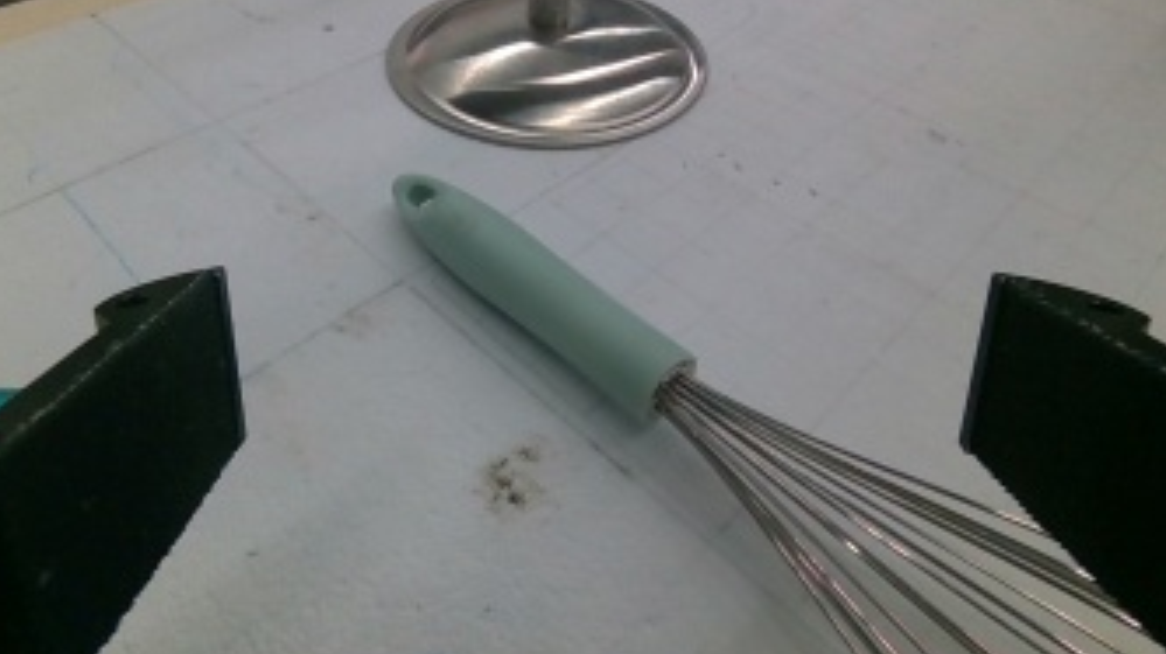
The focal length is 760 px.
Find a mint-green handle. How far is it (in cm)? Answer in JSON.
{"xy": [505, 267], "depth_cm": 23.1}
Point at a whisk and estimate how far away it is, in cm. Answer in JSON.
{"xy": [950, 596], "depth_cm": 18.1}
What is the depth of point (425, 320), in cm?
24.0
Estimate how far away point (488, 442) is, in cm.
20.9
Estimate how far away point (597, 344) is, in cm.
20.9
